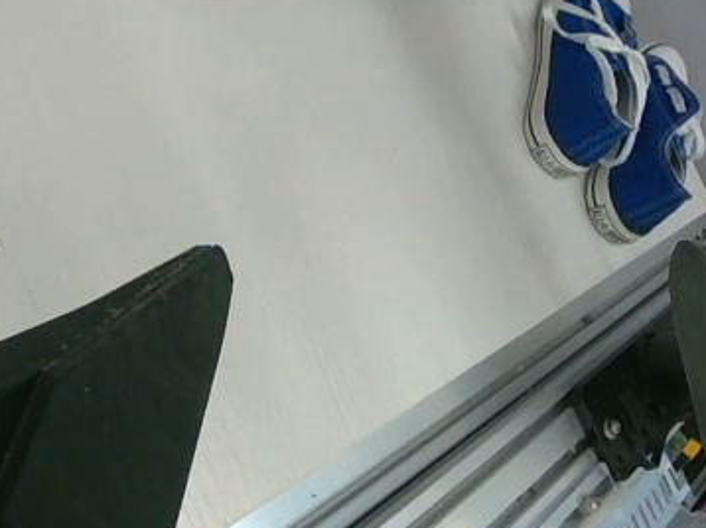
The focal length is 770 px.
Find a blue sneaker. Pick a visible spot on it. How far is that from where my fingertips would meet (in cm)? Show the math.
Where the fingertips would meet: at (446, 264), depth: about 14.9 cm
Blue sneaker: at (586, 95), depth: about 58.9 cm
Ahead = object depth - fingertip depth = 58.9 - 14.9 = 44.0 cm
Right of the fingertips: about 10.9 cm
Down from the fingertips: about -7.2 cm
Straight-line distance = sqrt(ahead^2 + right^2 + down^2) = sqrt(44.0^2 + 10.9^2 + (-7.2)^2) = 45.9 cm
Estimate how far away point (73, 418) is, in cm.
8.9
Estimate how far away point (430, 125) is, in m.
0.540
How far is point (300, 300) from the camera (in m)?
0.412
